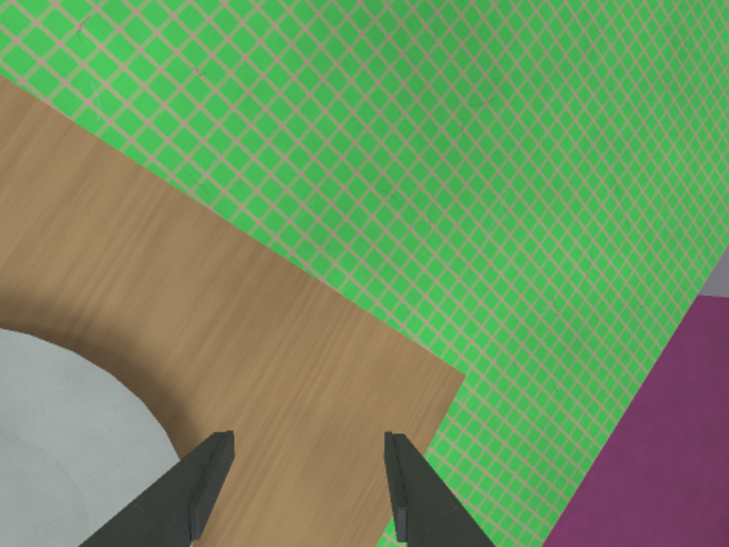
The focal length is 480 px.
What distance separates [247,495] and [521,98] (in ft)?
0.699

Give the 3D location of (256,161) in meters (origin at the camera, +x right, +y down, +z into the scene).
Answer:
(-0.041, -0.042, 0.183)

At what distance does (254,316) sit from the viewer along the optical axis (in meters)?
0.185

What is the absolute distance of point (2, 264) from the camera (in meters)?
0.148

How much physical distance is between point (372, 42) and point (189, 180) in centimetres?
9.4

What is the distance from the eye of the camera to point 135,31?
16.3cm

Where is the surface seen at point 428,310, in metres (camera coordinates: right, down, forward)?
(0.028, 0.017, 0.219)

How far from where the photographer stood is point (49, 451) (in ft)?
0.499

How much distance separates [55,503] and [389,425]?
13.0cm

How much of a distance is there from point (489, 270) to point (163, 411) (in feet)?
0.507

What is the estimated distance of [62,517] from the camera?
15.5 cm

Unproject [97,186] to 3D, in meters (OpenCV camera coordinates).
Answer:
(-0.090, -0.029, 0.159)

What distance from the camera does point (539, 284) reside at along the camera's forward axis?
246 millimetres

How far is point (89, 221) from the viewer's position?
0.521ft

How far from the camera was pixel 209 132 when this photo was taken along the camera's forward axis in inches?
6.88

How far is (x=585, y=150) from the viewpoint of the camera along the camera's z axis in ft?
0.834

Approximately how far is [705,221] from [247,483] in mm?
292
